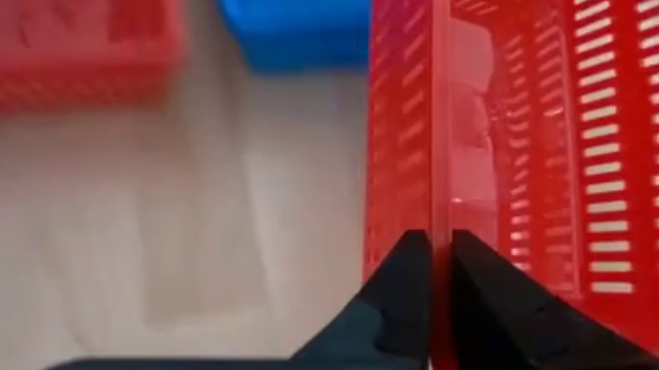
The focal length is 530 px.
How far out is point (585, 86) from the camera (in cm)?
19.0

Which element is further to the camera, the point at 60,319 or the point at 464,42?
the point at 60,319

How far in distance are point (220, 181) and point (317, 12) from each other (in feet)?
0.270

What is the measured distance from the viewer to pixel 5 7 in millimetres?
228

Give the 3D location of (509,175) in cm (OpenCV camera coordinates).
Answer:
(6.5, -0.3, 18.3)

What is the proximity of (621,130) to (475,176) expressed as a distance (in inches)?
2.22

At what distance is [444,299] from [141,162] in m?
0.169

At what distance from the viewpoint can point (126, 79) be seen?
20.0cm

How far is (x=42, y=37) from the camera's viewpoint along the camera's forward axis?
0.227 meters

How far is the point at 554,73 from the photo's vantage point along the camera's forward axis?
0.193 meters

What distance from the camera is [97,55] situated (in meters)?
0.178

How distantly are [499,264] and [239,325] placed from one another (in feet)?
0.496

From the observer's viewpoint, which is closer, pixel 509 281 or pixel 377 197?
pixel 509 281

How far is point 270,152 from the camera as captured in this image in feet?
0.780

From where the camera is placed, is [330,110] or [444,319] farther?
[330,110]

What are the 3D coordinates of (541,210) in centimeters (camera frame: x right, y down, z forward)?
(7.7, 0.9, 18.3)

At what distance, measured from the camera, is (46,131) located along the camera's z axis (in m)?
0.223

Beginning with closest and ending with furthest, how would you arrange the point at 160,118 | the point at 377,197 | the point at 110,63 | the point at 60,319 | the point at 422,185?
the point at 422,185 → the point at 377,197 → the point at 110,63 → the point at 60,319 → the point at 160,118

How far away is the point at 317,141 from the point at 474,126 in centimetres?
8.3

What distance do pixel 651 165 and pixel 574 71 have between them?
0.048 metres

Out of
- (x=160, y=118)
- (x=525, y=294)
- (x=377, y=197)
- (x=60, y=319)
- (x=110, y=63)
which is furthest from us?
(x=160, y=118)

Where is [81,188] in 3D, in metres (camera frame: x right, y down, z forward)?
(-0.098, 0.001, 0.219)

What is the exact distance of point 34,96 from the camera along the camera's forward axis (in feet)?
0.672
